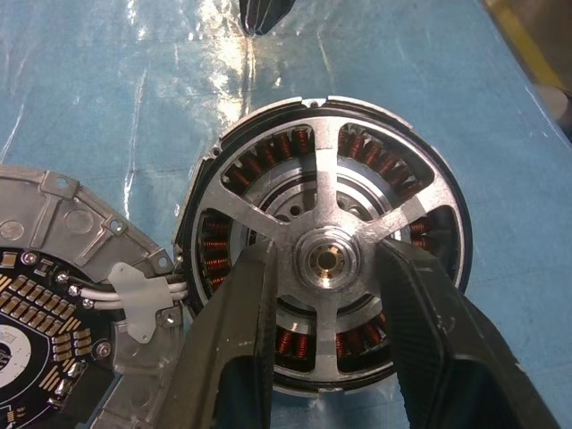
Between the surface at (x=167, y=151) and the surface at (x=447, y=240), the one more in the foreground is the surface at (x=447, y=240).
Measured from the camera, the surface at (x=143, y=83) is 186 mm away.
The distance separating the surface at (x=126, y=397) and the surface at (x=167, y=151) is roughly 110 mm.
The surface at (x=37, y=400) is at a depth of 89 mm.
The segment joining the surface at (x=133, y=158) and the surface at (x=143, y=83) has a length of 49 mm.
